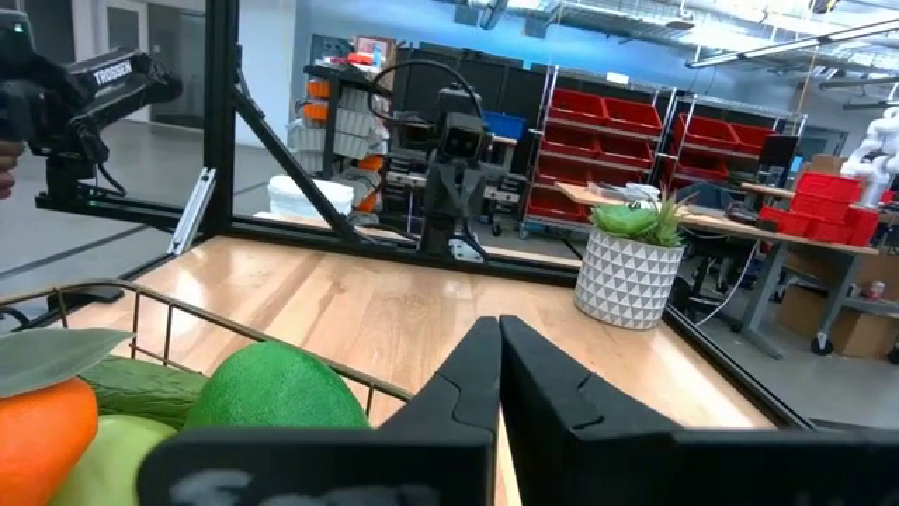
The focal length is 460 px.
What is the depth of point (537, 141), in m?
4.239
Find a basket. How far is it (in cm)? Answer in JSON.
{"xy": [370, 381], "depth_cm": 20.7}
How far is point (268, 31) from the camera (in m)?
4.786
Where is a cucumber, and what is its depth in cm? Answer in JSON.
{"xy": [142, 388], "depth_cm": 20.1}
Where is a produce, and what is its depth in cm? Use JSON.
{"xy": [48, 416], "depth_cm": 11.8}
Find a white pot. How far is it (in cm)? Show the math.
Pixel: (628, 267)
Opposite edges: (581, 269), (669, 291)
Size in the image = sqrt((669 - 581)^2 + (291 - 269)^2) = 91 px
Real size: about 12.4 cm
Depth = focal length * real size / size in the image = 460 * 12.4 / 91 = 62.7 cm
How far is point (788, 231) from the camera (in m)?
2.532
